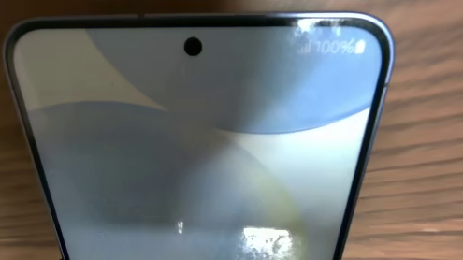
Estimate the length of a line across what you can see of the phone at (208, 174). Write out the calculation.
Physical size ≈ 7.5 cm
Opposite edges: (38, 174), (362, 174)
Size in the image = 362 - 38 = 324 px
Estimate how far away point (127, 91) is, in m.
0.061
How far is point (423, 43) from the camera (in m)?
0.079
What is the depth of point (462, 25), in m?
0.077
